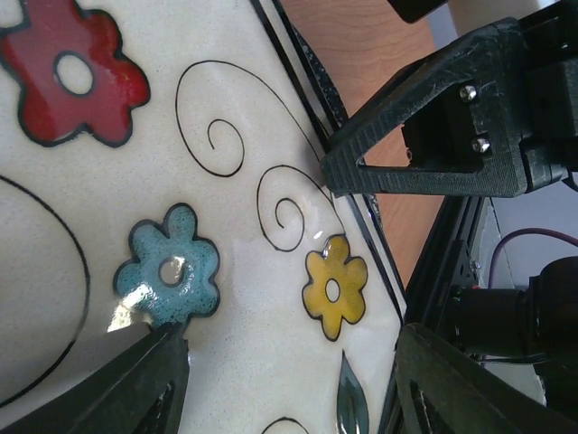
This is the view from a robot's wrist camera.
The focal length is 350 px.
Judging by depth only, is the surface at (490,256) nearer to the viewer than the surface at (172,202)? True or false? false
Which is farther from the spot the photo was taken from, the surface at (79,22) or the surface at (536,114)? the surface at (536,114)
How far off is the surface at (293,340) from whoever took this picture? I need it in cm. 13.9 cm
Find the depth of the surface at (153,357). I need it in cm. 7.5 cm
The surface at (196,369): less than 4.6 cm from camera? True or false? false
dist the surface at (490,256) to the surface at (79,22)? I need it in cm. 57.7 cm
